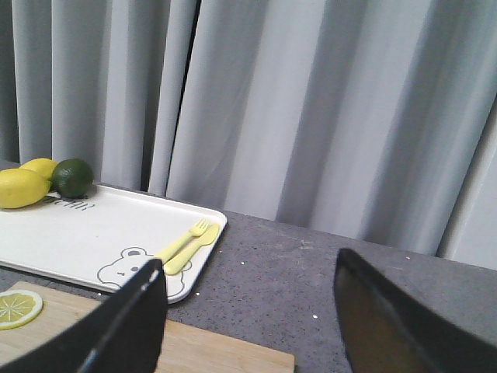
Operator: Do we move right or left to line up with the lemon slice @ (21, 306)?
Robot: Left, no doubt.
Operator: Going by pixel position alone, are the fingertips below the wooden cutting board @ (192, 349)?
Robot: No.
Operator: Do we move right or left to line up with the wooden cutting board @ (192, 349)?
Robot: Left, no doubt.
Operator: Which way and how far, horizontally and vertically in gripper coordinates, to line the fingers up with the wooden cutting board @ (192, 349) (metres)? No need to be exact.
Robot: Shift 0.06 m left and 0.23 m down.
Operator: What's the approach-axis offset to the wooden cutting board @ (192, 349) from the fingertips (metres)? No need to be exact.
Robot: 0.20 m or so.
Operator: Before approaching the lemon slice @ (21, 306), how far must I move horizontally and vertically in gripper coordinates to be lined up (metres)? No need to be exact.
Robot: It's 0.24 m left and 0.20 m down in the gripper's frame.
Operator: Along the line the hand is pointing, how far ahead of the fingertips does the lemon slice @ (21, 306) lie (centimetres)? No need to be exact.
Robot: Roughly 23 cm.
